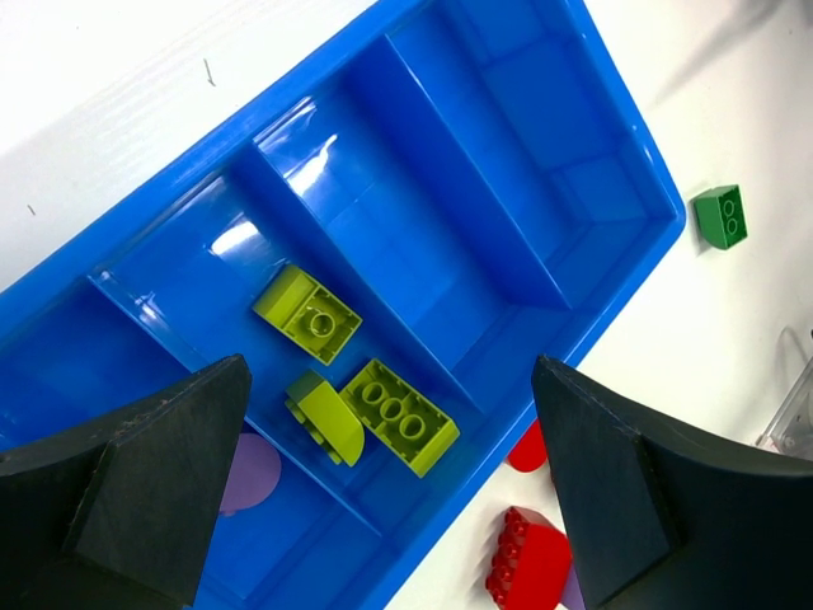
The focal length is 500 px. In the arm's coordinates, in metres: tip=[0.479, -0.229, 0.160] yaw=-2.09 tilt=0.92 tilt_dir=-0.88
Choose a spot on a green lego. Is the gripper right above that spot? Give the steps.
Green lego: at (297, 305)
Spot straight below the gripper: (300, 335)
Error right in the image ≈ -0.002 m
Error up in the image ≈ 0.016 m
Image right, in the arm's axes = (cos(yaw), sin(yaw)) = (cos(-2.09), sin(-2.09)) = (-0.496, -0.868)
Image up, in the arm's axes = (-sin(yaw), cos(yaw)) = (0.868, -0.496)
Move = error right · image right + error up · image up = -0.002 · (-0.496, -0.868) + 0.016 · (0.868, -0.496) = (0.015, -0.006) m
New position = tip + move = (0.479, -0.229) + (0.015, -0.006) = (0.494, -0.235) m
Length of the move = √(0.015² + (-0.006)²) = 0.016 m
Lined up (within 0.02 m)? 0.016 < 0.02, so yes
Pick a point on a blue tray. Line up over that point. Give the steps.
Blue tray: at (455, 164)
Spot straight below the gripper: (300, 335)
Error right in the image ≈ 0.077 m
Error up in the image ≈ 0.089 m
Image right, in the arm's axes = (cos(yaw), sin(yaw)) = (cos(-2.09), sin(-2.09)) = (-0.496, -0.868)
Image up, in the arm's axes = (-sin(yaw), cos(yaw)) = (0.868, -0.496)
Move = error right · image right + error up · image up = 0.077 · (-0.496, -0.868) + 0.089 · (0.868, -0.496) = (0.039, -0.111) m
New position = tip + move = (0.479, -0.229) + (0.039, -0.111) = (0.518, -0.340) m
Length of the move = √(0.039² + (-0.111)²) = 0.118 m
Lined up to begin with (within 0.02 m)? 0.118 ≥ 0.02, so no
